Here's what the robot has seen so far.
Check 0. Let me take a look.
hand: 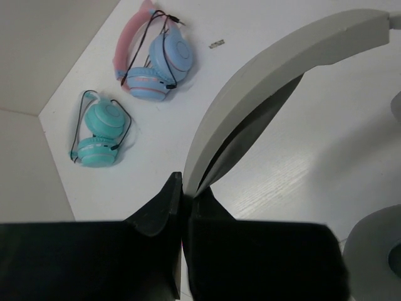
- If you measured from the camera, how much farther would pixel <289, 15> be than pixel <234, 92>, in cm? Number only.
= 30.8
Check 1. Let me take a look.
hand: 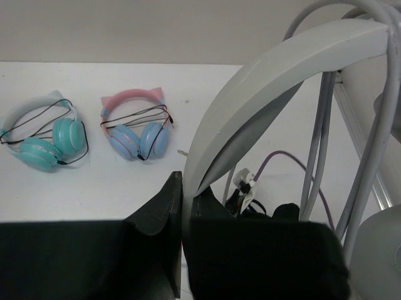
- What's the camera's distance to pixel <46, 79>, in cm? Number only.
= 68.7
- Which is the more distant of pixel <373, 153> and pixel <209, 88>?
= pixel <209, 88>
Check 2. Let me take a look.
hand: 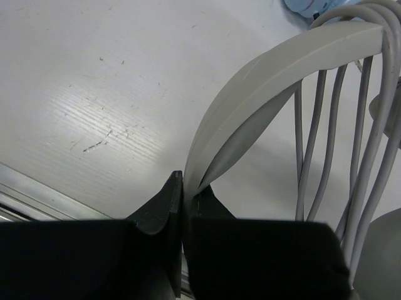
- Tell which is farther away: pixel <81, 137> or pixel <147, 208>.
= pixel <81, 137>
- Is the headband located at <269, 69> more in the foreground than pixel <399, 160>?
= Yes
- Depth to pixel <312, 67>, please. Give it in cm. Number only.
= 8.5
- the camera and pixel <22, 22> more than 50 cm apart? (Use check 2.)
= No
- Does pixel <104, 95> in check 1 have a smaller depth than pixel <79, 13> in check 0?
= No
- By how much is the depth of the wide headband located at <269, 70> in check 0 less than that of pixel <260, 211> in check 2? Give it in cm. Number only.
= 25.2
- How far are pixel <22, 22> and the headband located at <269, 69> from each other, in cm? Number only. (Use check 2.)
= 32.4
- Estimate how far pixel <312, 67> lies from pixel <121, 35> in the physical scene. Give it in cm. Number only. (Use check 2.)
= 28.9
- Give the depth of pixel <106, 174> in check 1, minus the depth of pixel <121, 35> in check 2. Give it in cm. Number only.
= 30.3
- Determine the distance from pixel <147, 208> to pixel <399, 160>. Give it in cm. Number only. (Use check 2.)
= 46.6
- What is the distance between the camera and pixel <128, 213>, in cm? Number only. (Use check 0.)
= 54.1
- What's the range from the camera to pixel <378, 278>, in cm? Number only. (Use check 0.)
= 15.7
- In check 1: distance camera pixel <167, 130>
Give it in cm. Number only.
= 62.7
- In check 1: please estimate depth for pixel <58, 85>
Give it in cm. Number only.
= 68.7
